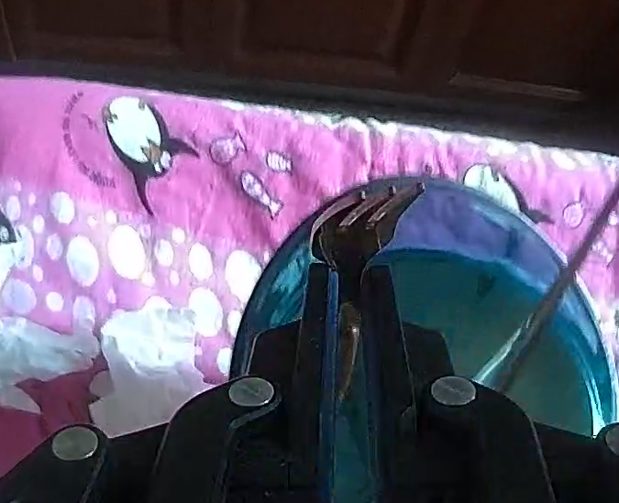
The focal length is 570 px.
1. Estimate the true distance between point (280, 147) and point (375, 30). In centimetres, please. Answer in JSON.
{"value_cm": 71.4}
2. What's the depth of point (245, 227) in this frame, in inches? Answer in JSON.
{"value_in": 11.2}
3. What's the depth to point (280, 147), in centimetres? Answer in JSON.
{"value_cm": 28.5}
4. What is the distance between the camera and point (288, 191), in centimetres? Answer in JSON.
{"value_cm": 28.4}
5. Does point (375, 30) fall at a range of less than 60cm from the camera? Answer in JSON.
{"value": false}
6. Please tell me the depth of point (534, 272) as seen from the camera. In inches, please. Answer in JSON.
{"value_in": 7.0}
